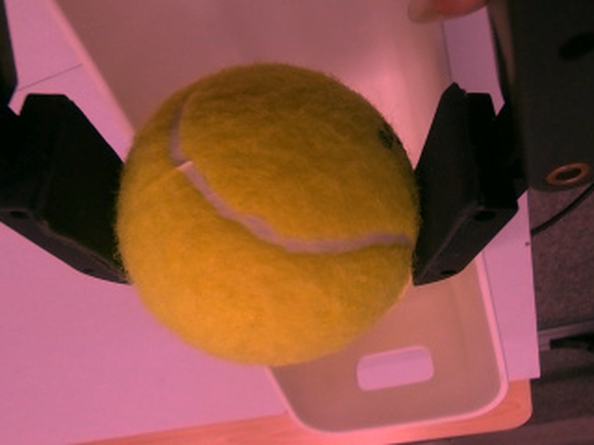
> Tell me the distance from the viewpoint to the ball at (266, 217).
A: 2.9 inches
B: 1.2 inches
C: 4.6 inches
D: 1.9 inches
A: 2.9 inches
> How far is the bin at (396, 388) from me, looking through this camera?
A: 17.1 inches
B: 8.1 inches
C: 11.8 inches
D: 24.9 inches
B: 8.1 inches
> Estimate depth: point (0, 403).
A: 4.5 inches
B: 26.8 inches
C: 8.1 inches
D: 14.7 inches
D: 14.7 inches
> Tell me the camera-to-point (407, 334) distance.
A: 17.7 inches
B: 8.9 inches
B: 8.9 inches
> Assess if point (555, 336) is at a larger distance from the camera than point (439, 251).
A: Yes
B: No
A: Yes
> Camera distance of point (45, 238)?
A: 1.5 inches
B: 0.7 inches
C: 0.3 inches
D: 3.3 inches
D: 3.3 inches
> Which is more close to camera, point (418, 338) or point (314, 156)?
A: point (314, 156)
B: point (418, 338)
A: point (314, 156)
